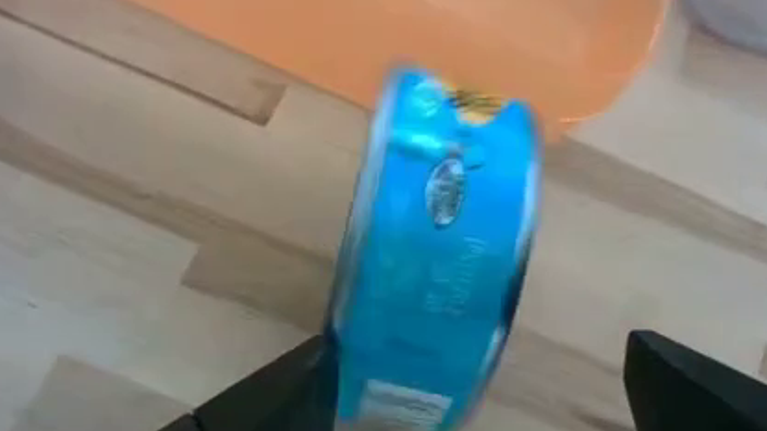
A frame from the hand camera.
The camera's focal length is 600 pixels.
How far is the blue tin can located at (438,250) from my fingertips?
2.4 centimetres
